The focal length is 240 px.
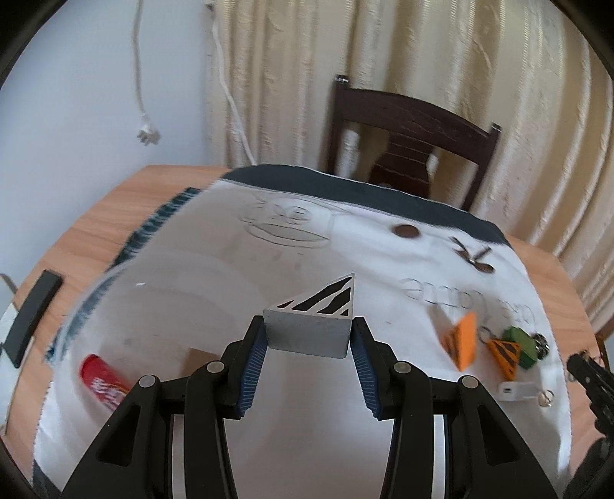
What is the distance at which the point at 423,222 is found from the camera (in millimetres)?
367

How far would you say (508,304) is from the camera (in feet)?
0.82

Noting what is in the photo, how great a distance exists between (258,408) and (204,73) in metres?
0.86

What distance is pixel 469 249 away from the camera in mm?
331

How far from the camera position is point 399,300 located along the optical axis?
246 mm

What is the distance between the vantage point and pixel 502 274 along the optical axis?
0.971ft

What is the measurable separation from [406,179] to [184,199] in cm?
47.8

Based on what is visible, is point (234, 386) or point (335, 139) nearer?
point (234, 386)

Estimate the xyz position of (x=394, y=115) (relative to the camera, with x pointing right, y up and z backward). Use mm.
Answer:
(197, 329, -436)

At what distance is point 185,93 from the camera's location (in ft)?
1.67

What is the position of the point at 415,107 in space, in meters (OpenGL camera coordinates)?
(0.239, 0.340, -0.404)

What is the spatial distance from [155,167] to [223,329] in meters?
0.51

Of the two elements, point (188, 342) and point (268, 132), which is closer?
point (188, 342)

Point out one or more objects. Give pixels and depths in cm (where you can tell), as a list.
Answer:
- white cloth (384, 269): 28.0 cm
- clear plastic container (115, 307)
- grey wedge block (309, 334): 10.8 cm

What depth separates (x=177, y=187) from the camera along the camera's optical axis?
38.9 centimetres

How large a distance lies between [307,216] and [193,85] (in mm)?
621

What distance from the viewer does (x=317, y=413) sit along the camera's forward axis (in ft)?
0.52
